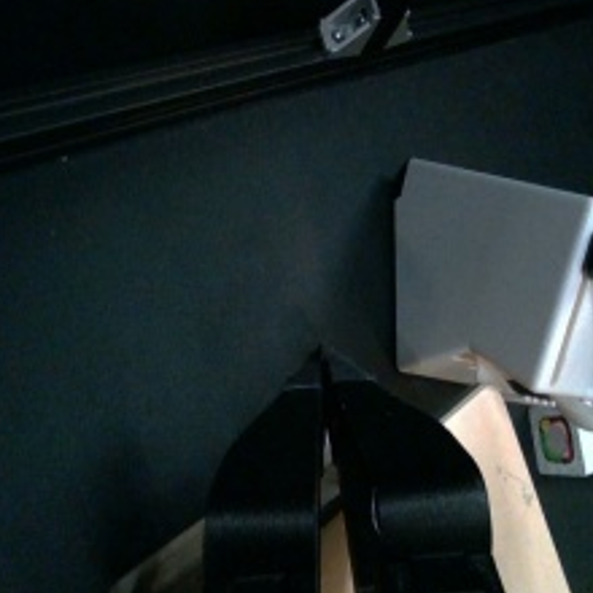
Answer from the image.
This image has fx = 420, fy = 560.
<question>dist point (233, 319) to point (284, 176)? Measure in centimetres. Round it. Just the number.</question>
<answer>7</answer>
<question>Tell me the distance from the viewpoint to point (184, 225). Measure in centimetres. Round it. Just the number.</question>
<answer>22</answer>
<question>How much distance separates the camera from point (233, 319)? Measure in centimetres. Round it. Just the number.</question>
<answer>22</answer>
